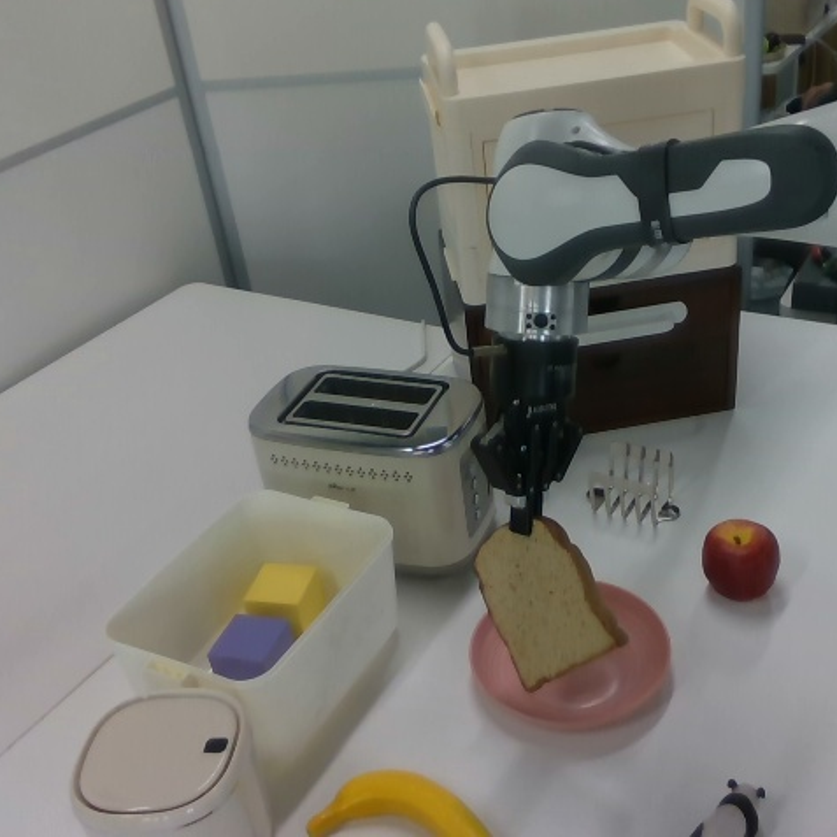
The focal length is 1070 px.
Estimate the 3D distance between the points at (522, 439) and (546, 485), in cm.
5.8
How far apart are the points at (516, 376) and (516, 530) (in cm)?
14.4
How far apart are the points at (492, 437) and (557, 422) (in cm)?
6.8
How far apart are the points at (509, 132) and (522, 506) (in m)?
0.317
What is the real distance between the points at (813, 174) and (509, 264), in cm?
22.7
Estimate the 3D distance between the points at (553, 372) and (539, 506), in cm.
12.9
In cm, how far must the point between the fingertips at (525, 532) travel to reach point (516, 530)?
1.6
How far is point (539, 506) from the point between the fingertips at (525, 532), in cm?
2.9
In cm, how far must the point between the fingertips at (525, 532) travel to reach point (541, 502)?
3.2
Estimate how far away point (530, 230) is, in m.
0.741
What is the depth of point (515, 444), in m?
0.913
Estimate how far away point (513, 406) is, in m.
0.902
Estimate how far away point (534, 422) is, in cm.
91.5
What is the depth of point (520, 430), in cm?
91.1
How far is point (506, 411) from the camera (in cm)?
90.4
